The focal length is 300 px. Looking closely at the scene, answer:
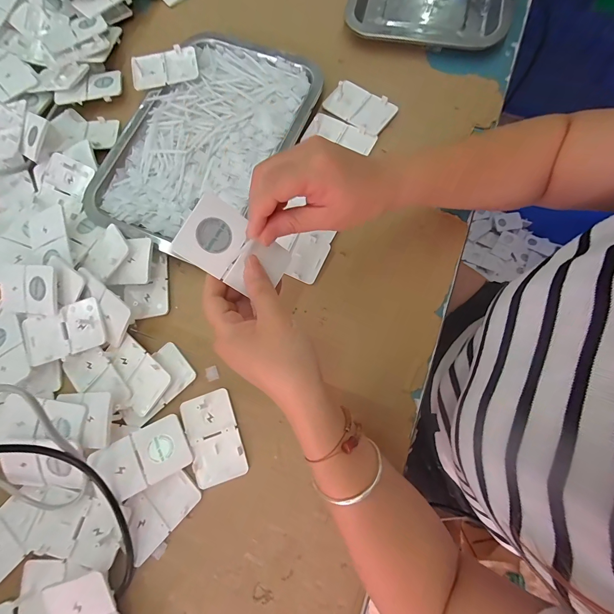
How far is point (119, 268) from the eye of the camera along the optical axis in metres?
0.337

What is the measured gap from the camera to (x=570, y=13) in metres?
0.953

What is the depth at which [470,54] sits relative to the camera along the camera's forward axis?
1.257 feet

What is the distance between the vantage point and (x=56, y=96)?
15.66 inches

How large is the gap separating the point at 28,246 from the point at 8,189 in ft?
0.372

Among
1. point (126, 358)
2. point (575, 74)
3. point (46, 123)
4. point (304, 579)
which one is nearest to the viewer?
point (304, 579)

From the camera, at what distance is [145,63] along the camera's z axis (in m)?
0.399

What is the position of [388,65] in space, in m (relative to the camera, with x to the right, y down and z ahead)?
(0.107, -0.318, 0.392)

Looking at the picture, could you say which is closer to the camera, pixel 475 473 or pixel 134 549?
pixel 475 473

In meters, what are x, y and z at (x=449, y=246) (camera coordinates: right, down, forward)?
(0.161, -0.069, 0.337)

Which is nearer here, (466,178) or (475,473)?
(475,473)

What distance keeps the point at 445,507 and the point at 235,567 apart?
0.308 m

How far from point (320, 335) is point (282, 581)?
23.0 centimetres

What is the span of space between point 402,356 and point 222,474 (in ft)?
0.716

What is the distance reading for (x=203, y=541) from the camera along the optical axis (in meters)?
0.286

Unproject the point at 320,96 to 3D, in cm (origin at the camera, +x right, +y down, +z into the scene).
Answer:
(1.8, -27.8, 39.2)

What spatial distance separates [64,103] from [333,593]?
0.652 metres

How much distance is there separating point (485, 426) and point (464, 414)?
0.070 ft

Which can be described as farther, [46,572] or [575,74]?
[575,74]

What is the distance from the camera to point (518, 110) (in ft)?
4.328

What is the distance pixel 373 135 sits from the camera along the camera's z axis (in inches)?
14.67

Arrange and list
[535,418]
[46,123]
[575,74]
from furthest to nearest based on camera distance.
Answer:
[575,74], [46,123], [535,418]

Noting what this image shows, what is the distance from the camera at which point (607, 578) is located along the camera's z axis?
14.0cm
